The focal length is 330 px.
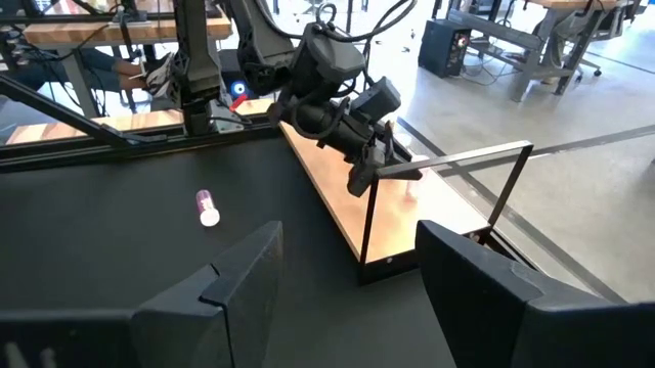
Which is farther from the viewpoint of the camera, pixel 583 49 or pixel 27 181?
pixel 583 49

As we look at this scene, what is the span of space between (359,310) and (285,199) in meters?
0.22

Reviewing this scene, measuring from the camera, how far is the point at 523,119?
276.7 centimetres

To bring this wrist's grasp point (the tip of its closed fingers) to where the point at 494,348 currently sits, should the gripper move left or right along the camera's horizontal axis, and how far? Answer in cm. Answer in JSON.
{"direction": "right", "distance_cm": 2.4}

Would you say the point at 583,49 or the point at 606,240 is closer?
the point at 606,240

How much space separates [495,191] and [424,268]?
211.1 centimetres

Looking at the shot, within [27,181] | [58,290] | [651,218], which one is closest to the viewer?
[58,290]

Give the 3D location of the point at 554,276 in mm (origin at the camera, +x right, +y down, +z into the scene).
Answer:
(1030, 426, 1486)

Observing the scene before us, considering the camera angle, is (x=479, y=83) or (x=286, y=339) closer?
(x=286, y=339)

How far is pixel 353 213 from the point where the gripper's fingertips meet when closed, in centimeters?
35.8

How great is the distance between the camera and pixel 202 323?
53 millimetres

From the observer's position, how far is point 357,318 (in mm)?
385

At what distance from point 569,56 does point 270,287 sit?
3.87 metres

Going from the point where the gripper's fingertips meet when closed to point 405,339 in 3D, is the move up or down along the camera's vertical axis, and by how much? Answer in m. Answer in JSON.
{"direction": "down", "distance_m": 0.157}

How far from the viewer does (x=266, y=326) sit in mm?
88

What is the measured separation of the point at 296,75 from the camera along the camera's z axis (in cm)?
39.2

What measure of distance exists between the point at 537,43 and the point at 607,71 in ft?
5.39

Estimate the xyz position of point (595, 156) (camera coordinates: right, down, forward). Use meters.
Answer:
(1.898, -0.174, 2.321)

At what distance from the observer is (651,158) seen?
2.31 meters

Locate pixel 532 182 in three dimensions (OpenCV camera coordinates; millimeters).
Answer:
(1290, 5, 2060)

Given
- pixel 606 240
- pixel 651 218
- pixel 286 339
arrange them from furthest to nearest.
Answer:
pixel 651 218 > pixel 606 240 > pixel 286 339

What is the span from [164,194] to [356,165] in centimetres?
33.9

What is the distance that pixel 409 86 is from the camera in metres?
3.25

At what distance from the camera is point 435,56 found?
3445 millimetres

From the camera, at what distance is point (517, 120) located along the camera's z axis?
9.010ft

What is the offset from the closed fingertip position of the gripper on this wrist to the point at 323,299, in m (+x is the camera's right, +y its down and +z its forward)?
(-0.012, 0.123, 0.295)

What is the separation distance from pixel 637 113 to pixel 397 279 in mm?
3650
